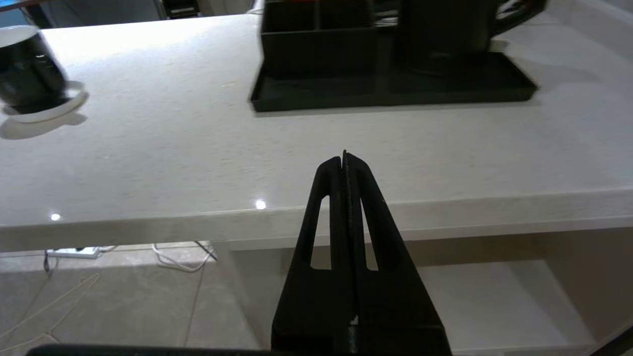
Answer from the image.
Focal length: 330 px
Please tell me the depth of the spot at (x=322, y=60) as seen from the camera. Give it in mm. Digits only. 462
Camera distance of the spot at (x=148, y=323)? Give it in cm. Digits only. 110.9
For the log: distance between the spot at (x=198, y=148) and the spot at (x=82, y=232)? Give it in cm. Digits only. 13.3
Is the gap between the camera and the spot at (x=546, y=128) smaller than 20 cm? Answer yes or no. no
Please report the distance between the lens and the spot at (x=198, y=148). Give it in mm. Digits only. 357
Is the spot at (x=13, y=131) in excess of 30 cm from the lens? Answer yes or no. yes
